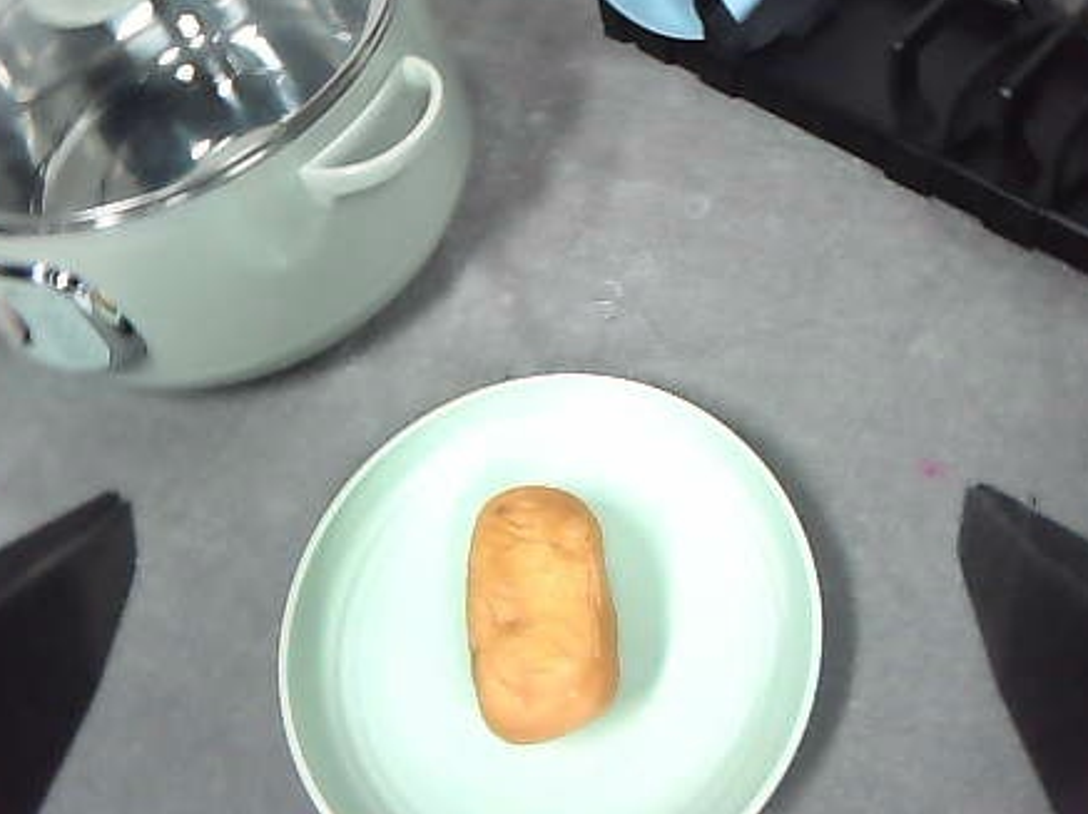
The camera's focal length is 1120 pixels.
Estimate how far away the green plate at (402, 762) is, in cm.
41.7
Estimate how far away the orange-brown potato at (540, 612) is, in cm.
38.2
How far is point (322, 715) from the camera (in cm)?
41.6
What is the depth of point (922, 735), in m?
0.387
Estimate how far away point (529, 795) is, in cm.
39.3
